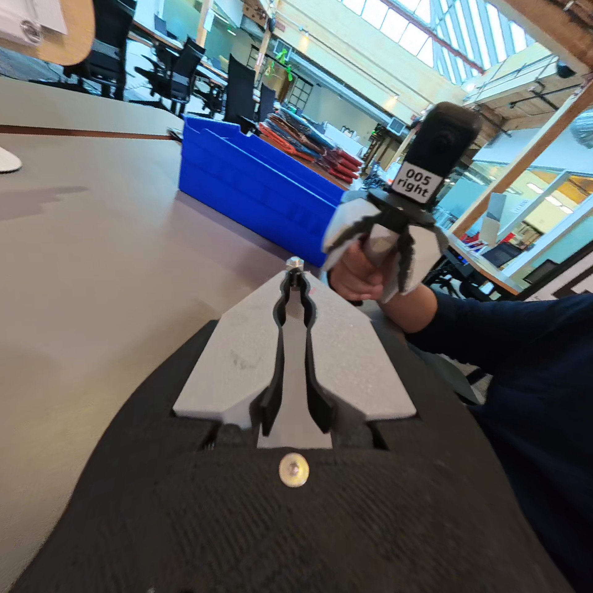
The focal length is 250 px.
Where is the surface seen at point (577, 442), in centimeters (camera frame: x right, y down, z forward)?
(28.0, 14.5, 24.8)

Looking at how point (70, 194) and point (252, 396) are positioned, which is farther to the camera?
point (70, 194)

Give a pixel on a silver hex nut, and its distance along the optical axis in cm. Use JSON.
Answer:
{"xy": [295, 264], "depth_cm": 13.8}

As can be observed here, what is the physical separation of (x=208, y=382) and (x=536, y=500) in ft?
1.174

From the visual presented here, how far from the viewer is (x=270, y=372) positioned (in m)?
0.075

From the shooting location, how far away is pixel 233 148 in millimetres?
340

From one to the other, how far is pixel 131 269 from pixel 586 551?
1.509 ft

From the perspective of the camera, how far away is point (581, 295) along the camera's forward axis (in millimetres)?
332

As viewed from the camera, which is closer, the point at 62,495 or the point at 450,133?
the point at 62,495

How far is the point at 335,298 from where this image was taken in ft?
0.354

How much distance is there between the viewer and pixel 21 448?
0.117 m

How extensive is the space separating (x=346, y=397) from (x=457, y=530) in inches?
1.24

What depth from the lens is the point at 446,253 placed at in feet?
7.635

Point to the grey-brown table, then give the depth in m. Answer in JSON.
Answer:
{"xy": [96, 256], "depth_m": 0.222}

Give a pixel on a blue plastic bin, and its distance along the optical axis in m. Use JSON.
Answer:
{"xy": [256, 189], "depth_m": 0.368}

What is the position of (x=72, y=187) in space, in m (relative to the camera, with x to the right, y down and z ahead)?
(-0.250, -0.122, 0.278)

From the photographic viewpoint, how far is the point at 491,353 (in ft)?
1.252

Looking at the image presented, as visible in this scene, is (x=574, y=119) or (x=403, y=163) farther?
(x=574, y=119)

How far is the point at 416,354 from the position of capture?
493mm

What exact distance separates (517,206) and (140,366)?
6421mm
